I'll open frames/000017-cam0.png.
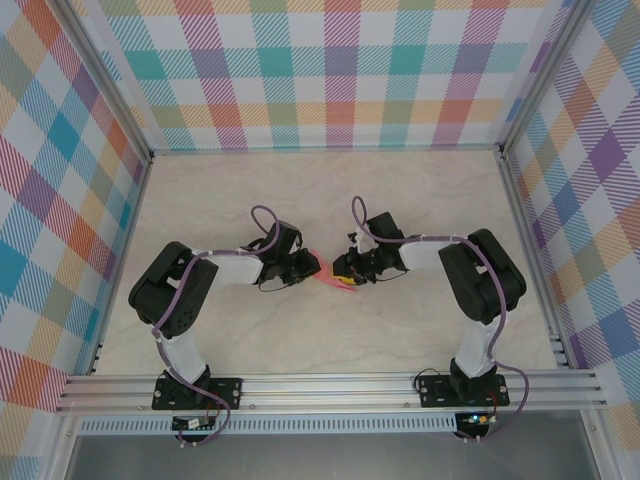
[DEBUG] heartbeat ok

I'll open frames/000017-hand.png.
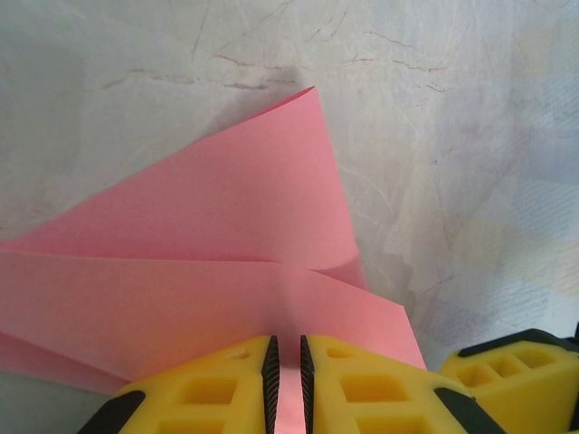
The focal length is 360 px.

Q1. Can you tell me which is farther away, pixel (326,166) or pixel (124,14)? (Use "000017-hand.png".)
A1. It would be pixel (326,166).

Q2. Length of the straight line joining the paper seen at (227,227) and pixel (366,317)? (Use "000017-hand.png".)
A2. It comes to 2.5 inches.

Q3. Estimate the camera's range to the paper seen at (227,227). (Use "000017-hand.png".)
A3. That's 2.9 inches.

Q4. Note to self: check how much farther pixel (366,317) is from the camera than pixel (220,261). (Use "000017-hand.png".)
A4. Estimated 1.6 inches.

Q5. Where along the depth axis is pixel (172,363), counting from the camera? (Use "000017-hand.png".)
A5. I'd estimate 2.9 inches.

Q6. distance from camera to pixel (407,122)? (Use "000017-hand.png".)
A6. About 4.3 inches from the camera.

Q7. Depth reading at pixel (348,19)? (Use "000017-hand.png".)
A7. Pixel (348,19) sits about 3.4 inches away.

